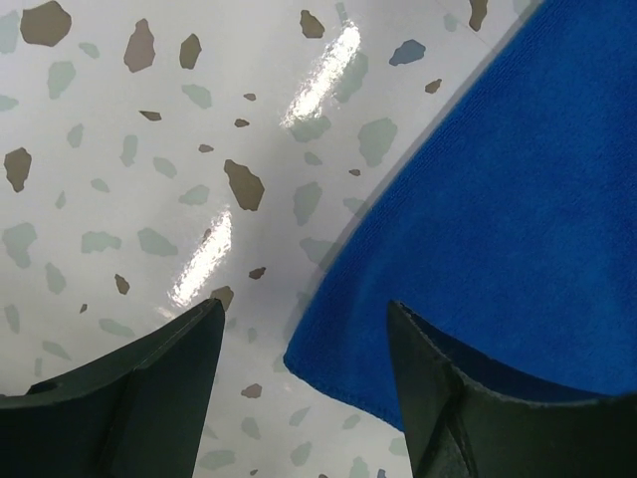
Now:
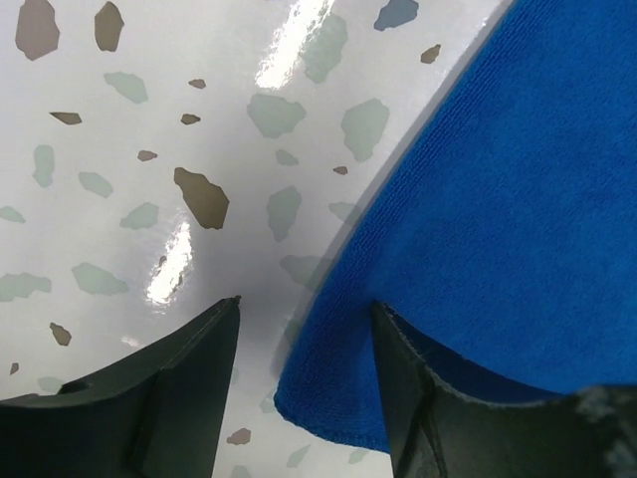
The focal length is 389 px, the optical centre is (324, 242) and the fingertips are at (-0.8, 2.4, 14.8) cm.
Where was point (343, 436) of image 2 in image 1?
[337, 392]
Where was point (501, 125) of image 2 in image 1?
[485, 147]
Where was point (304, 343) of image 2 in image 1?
[312, 310]
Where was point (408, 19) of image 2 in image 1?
[417, 58]
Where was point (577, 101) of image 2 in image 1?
[551, 131]
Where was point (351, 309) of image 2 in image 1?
[353, 285]
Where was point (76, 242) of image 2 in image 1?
[143, 211]
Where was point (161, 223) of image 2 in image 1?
[210, 202]
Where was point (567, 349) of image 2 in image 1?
[541, 345]
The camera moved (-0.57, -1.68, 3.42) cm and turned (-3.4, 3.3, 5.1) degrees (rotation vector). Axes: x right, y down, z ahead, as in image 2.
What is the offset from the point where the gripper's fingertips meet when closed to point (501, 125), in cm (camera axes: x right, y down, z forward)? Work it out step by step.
In image 1: (485, 147)
Lens distortion: small
With the camera's turn undone = (485, 147) rotated by (3.4, -3.3, -5.1) degrees = (452, 111)
Disparity in x = 452 - 501 = -49 px
Pixels from centre = 452 - 324 = 128 px
Depth = (focal length × move right - pixels from centre × move ahead) / disparity = (389 × (-0.57) - 128 × 3.42) / (-49) = (-221.73 - 437.76) / (-49) = -659.49 / (-49) = 13.5 cm
Right of the camera = (x - centre x) × depth / focal length = (501 - 324) × 13.5 / 389 = 6.1 cm
Down from the camera = (y - centre y) × depth / focal length = (125 - 242) × 13.5 / 389 = -4.1 cm
Offset = (right, down, depth) - fingertips = (6.1, -4.1, 13.5) - (-0.8, 2.4, 14.8) = (6.9, -6.5, -1.3) cm
If I closed now, would that point be between the fingertips? no
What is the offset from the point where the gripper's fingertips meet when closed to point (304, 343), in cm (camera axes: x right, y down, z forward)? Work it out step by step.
In image 1: (312, 310)
Lens distortion: small
With the camera's turn undone = (312, 310) rotated by (3.4, -3.3, -5.1) degrees = (295, 288)
Disparity in y = 288 - 343 = -55 px
Pixels from centre = 288 - 242 = 46 px
Depth = (focal length × move down - pixels from centre × move ahead) / disparity = (389 × (-1.68) - 46 × 3.42) / (-55) = (-653.52 - 157.32) / (-55) = -810.84 / (-55) = 14.7 cm
Right of the camera = (x - centre x) × depth / focal length = (304 - 324) × 14.7 / 389 = -0.8 cm
Down from the camera = (y - centre y) × depth / focal length = (343 - 242) × 14.7 / 389 = 3.8 cm
Offset = (right, down, depth) - fingertips = (-0.8, 3.8, 14.7) - (-0.8, 2.4, 14.8) = (0.0, 1.4, -0.1) cm
If I closed now, would that point be between the fingertips? yes
